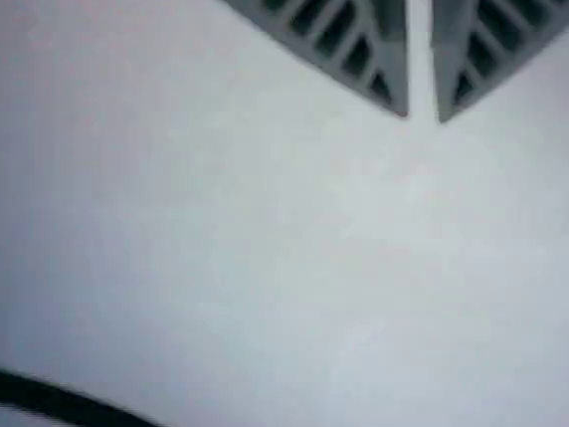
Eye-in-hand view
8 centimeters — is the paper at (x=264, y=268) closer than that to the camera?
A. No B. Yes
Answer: A
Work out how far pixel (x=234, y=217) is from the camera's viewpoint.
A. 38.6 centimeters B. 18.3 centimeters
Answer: B
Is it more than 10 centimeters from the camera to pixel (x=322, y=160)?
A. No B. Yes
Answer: B
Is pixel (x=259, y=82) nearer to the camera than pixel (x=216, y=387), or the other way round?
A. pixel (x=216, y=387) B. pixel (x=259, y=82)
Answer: A
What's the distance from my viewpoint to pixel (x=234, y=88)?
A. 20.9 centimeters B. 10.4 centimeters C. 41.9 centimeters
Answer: A
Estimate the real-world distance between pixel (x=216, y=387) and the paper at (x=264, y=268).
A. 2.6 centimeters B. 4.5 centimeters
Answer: B
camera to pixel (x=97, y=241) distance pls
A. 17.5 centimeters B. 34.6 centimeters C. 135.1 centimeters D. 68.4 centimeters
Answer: A
